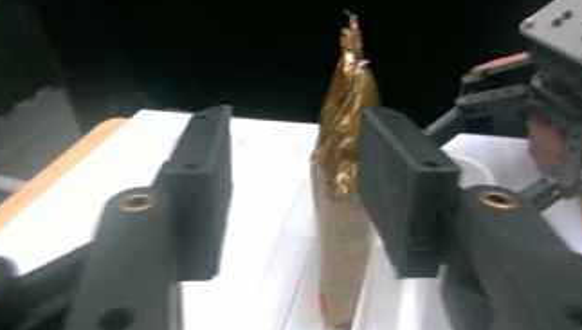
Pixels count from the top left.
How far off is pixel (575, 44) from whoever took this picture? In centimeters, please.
Roughly 24.0 cm.
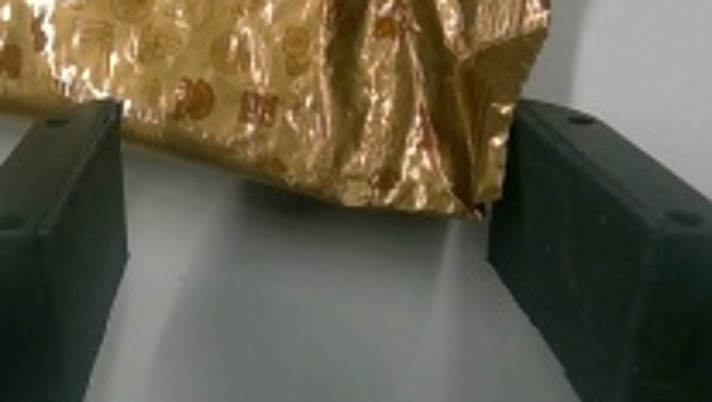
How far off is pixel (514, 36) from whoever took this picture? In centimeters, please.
Roughly 11.2 cm.
